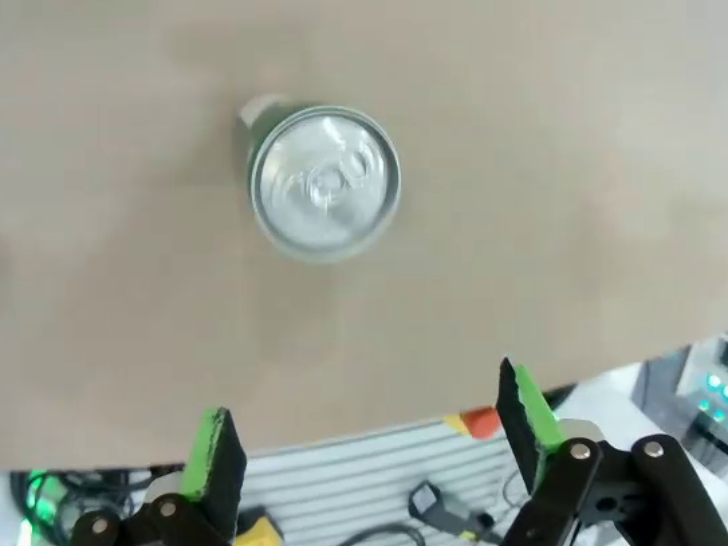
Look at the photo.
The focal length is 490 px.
Query: At what distance from the camera does pixel (574, 497) appear in centimetres? Digits only.
Result: 8.2
Query: At what distance from the camera does pixel (254, 302) appear in centimetres? Digits only.
Result: 30.5
Query: At what distance from the camera does pixel (250, 436) appear in centimetres? Digits only.
Result: 34.4
Query: At what distance from the camera does pixel (624, 294) appear in centimetres? Digits only.
Result: 41.7
